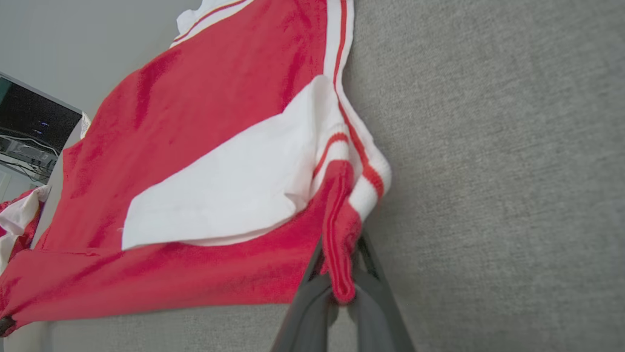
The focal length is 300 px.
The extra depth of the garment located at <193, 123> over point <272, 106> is 48 mm.
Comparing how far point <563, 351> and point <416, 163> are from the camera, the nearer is point <563, 351>.
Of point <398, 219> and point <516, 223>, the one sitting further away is point <398, 219>.
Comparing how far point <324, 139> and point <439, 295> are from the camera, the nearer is point <439, 295>.
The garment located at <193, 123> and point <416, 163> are 160 mm apart.
